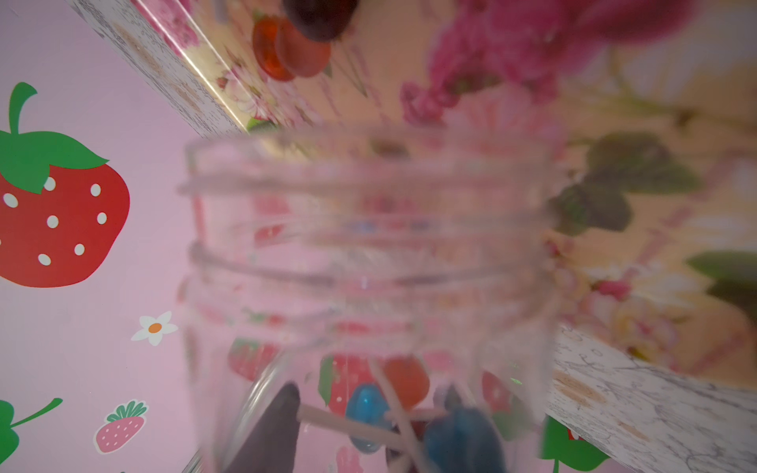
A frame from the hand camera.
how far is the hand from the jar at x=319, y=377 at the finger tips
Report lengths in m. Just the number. 0.036
